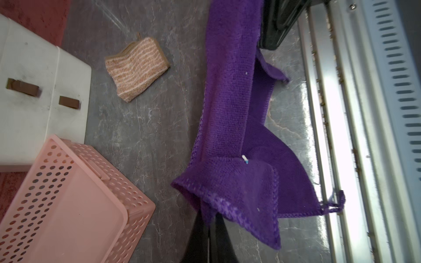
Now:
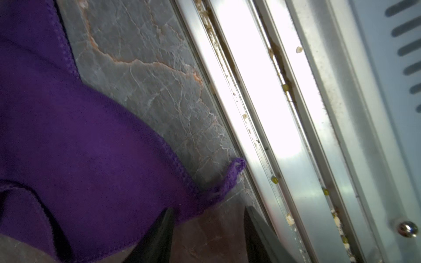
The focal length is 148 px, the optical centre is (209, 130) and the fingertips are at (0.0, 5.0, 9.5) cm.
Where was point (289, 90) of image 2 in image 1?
[357, 171]
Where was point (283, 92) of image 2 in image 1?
[354, 171]
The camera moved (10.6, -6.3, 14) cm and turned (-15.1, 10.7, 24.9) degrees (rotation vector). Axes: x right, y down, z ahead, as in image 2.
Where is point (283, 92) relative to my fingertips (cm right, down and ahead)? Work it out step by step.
In image 1: (354, 171)
Lens distortion: small
Without the rotation = (354, 171) rotated by (15.1, -10.7, -24.9) degrees = (305, 79)
Disparity in x = 305 - 283 = 22 px
Pixels from centre = 305 - 209 = 96 px
Depth = (focal length * move right - pixels from centre * move ahead) / disparity = (148 * 10.6 - 96 * 14) / 22 = (1568.8 - 1344) / 22 = 224.8 / 22 = 10.2 cm
Right of the camera ≈ 5.1 cm
Down from the camera ≈ -2.4 cm
Offset = (right, down, depth) - fingertips = (5.1, -2.4, 10.2) - (0.0, 5.0, 9.5) = (5.1, -7.4, 0.7) cm
Between the fingers? no
